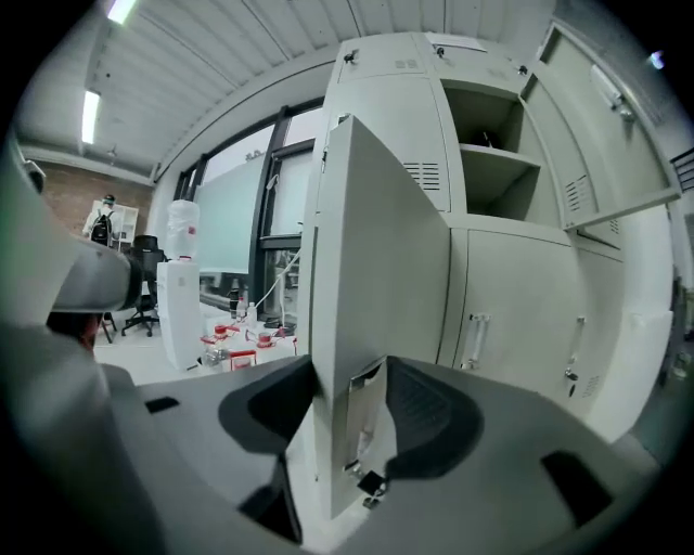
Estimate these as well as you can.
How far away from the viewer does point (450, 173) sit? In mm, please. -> 247 mm
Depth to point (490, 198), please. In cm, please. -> 47.7 cm
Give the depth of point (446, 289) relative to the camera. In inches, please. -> 9.9 in
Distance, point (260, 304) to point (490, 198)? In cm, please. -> 170.0 cm
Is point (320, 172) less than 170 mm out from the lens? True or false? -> False
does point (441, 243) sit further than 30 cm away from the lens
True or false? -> False
